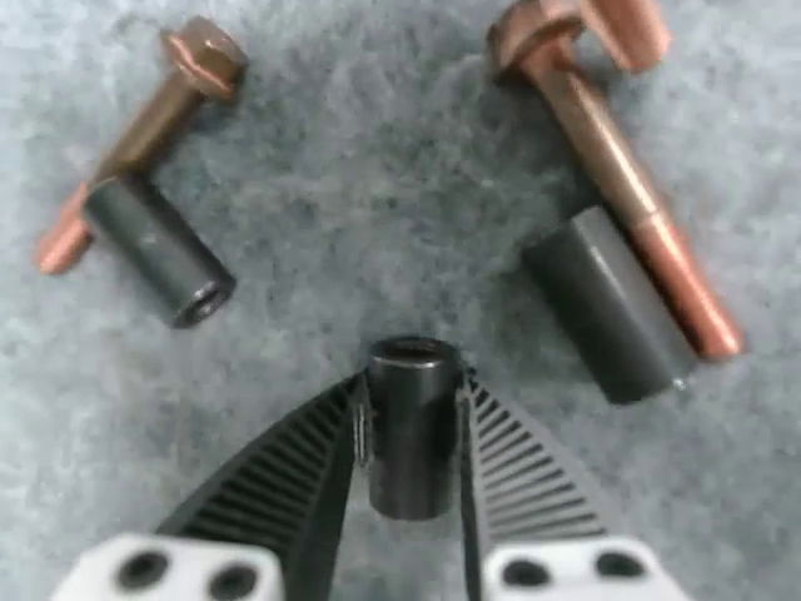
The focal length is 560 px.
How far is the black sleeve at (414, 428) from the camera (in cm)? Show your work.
Real size ≈ 3.8 cm
Endpoints: (414, 336), (414, 520)
Size in the image = 520 - 336 = 184 px
Depth = focal length · real size / size in the image = 560 · 3.8 / 184 = 11.6 cm
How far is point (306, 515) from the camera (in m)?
0.09
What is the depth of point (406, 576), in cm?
13.4
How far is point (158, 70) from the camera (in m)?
0.14
